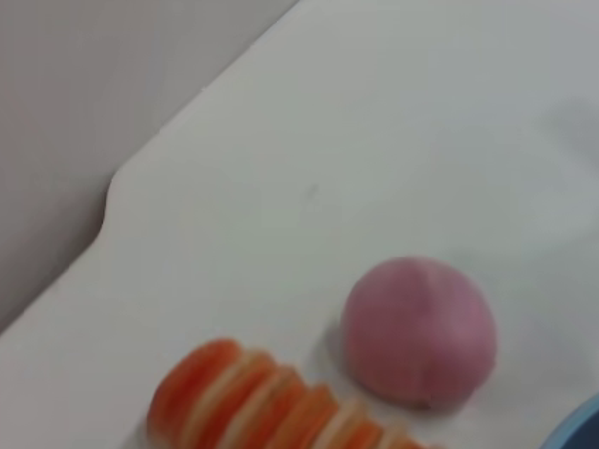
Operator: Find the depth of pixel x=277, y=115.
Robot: Its depth is about 510 millimetres.
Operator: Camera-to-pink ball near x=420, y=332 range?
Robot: Approximately 342 millimetres.
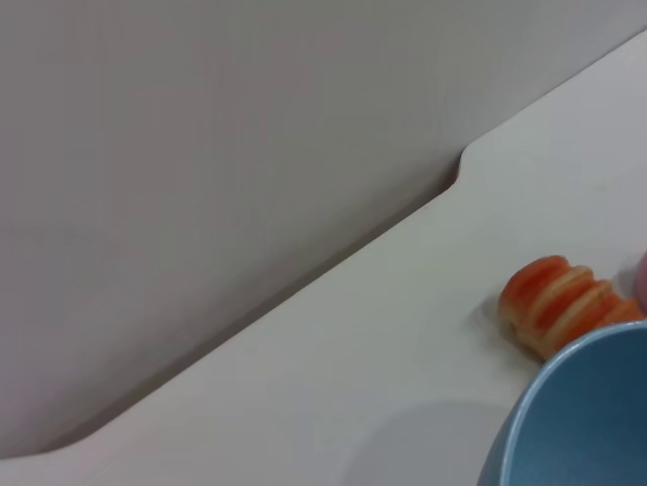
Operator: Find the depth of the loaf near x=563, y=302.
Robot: Its depth is about 331 millimetres.
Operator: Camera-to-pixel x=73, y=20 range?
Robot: Approximately 216 millimetres.
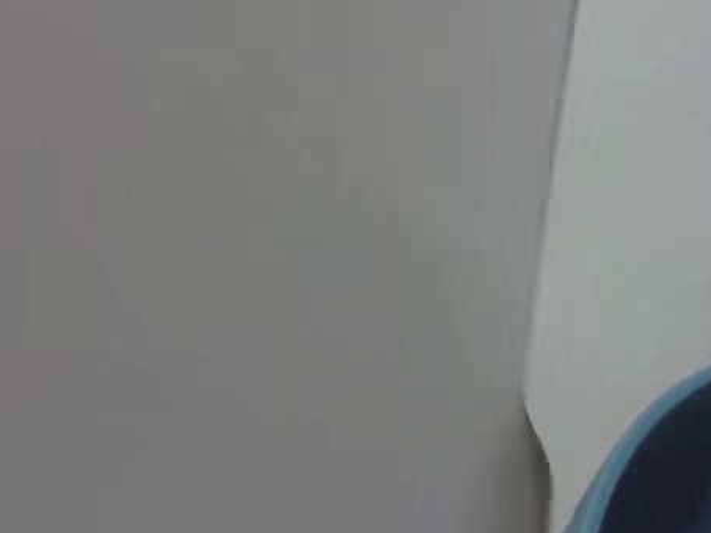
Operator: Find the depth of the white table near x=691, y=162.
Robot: Its depth is about 506 millimetres.
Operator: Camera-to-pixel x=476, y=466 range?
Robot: Approximately 478 millimetres.
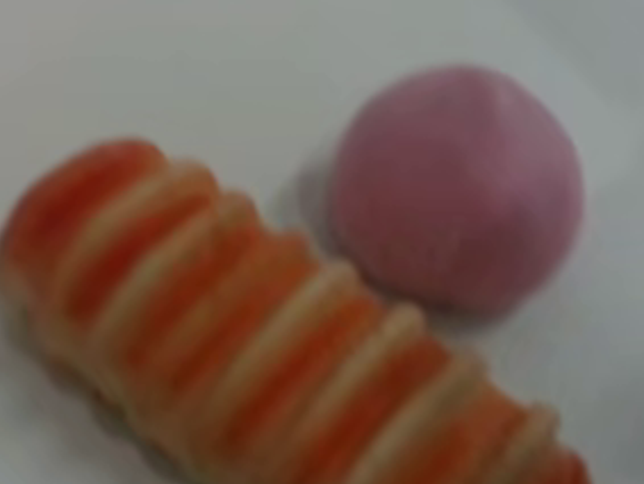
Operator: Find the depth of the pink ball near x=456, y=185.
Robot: Its depth is about 336 millimetres.
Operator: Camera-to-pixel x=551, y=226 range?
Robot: Approximately 345 millimetres.
